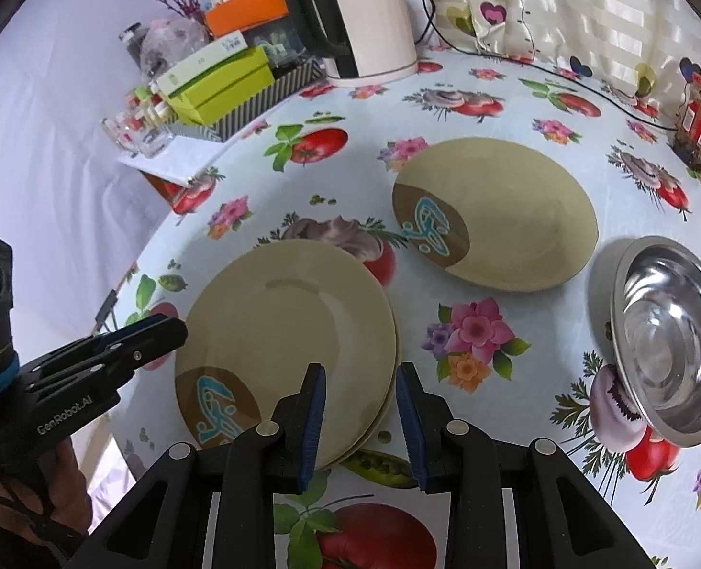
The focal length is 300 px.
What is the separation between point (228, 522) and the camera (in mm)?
40

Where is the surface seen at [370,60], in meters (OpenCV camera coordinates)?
(0.025, -0.309, 0.319)

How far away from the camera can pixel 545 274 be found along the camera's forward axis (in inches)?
5.65

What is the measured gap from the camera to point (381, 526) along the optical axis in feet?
0.380

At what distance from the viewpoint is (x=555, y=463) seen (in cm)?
5.1

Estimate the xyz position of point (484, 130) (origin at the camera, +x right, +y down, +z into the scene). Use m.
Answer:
(0.132, -0.155, 0.243)

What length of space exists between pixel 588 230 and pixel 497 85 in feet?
0.906

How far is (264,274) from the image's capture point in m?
0.195

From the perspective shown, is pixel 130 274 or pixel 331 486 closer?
pixel 331 486

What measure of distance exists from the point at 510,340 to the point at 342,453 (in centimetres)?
11.0

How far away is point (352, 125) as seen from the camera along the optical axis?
0.975 ft

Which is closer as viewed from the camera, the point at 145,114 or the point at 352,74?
the point at 352,74

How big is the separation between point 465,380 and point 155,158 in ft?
2.168

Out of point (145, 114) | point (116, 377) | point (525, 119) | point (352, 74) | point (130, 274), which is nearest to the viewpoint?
point (116, 377)

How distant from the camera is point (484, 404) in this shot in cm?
13.5

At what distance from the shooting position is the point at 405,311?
0.175 metres

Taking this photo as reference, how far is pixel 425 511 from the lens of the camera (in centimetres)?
11.5

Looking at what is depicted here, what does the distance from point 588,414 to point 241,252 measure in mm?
279

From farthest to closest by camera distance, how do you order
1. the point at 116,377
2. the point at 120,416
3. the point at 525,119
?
the point at 525,119, the point at 120,416, the point at 116,377

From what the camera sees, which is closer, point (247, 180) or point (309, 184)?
point (309, 184)

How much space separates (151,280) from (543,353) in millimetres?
353

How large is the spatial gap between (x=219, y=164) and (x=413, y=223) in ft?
0.936

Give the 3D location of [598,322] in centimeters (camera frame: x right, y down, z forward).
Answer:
(15.4, 2.2, 13.4)
